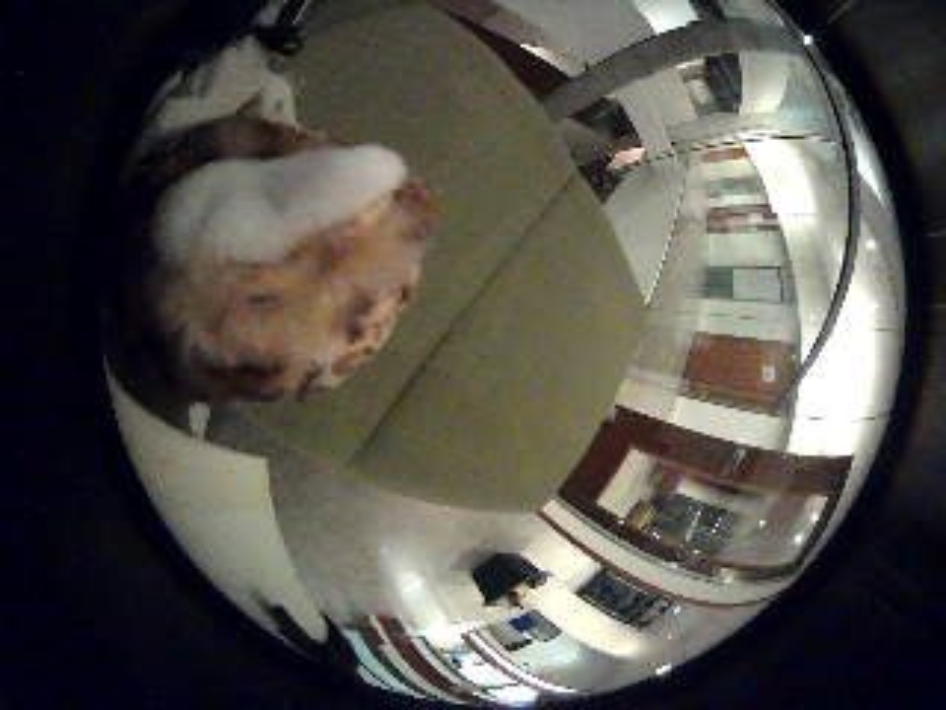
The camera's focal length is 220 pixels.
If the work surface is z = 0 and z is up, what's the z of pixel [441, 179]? roughly 0 cm
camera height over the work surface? roughly 30 cm
